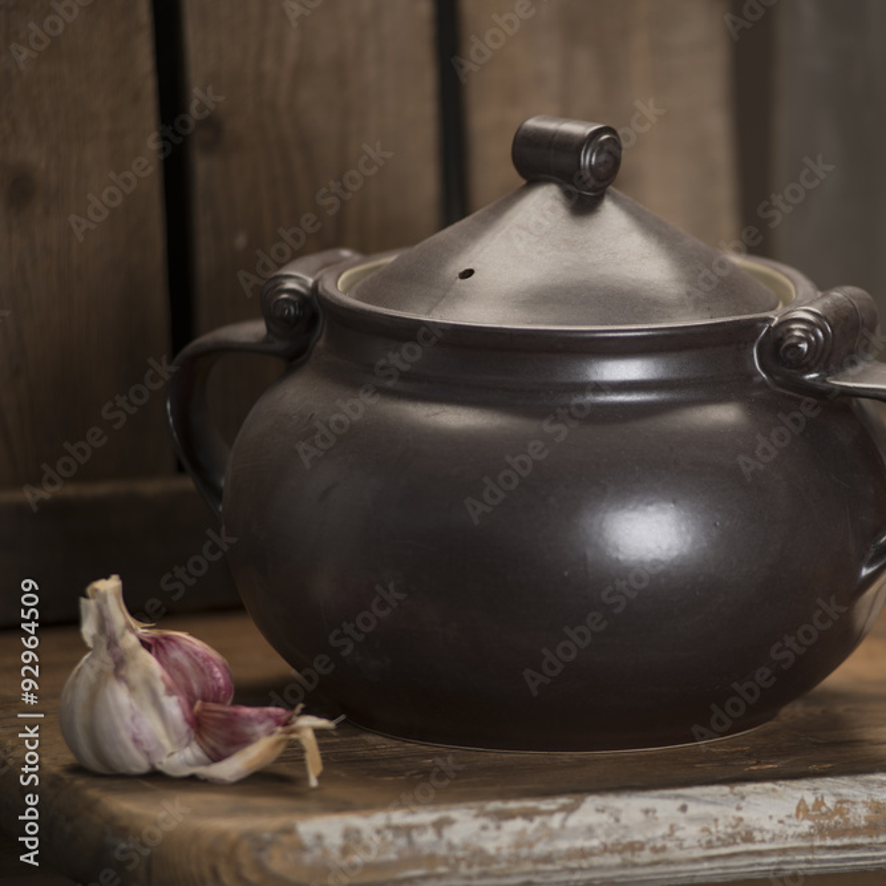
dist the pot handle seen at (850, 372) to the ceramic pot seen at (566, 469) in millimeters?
123 mm
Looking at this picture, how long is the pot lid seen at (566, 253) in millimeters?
157 mm
